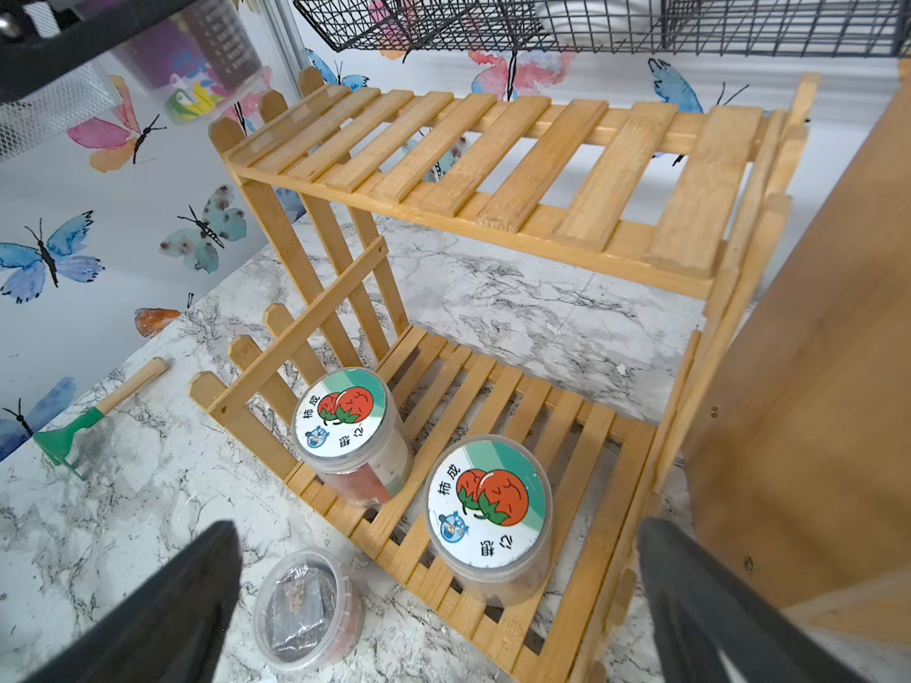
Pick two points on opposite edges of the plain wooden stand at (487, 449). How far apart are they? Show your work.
Real size ≈ 33.4 cm
Opposite edges: (473, 641), (514, 101)
Size in pixels = √((514 − 473)² + (641 − 101)²) = 542 px
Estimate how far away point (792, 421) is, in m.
0.218
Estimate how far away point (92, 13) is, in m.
0.146
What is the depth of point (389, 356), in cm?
47.4
